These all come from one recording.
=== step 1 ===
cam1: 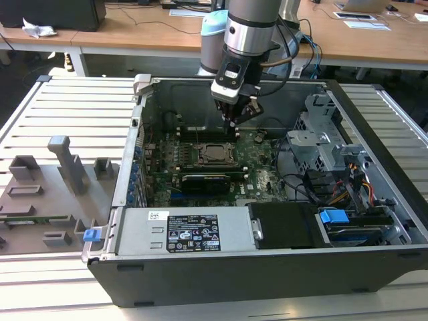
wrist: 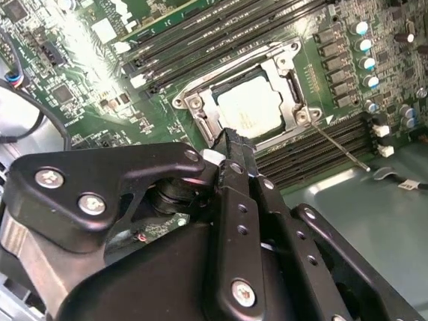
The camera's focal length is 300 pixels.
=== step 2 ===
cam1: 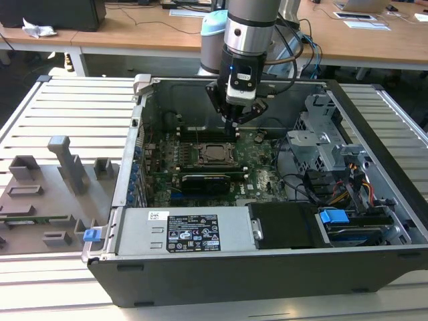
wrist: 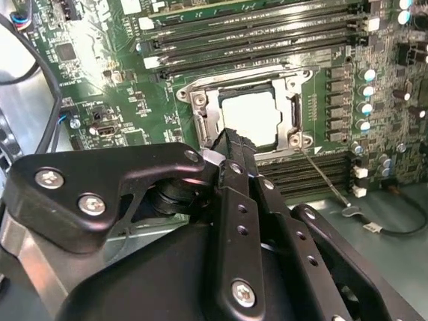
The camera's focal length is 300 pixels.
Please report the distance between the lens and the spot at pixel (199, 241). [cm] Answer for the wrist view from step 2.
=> 8.1 cm.
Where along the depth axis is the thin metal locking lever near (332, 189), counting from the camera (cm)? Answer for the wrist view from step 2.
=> 26.5 cm.
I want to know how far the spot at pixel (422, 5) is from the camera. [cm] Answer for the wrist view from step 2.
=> 20.4 cm.
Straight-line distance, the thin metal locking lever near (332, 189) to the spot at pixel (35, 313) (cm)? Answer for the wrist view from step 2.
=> 25.9 cm.
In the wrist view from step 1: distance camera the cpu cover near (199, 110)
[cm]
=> 22.7 cm.
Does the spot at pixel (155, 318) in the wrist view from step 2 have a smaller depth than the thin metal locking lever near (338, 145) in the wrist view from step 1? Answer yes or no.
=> Yes.
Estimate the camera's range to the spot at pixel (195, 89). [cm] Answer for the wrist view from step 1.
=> 21.9 cm.
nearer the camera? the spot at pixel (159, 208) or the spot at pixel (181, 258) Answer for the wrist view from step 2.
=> The spot at pixel (181, 258).
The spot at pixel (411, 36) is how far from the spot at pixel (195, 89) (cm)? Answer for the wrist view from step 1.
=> 15.4 cm.
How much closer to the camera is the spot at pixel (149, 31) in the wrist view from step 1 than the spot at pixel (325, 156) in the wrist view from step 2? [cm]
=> 7.0 cm.
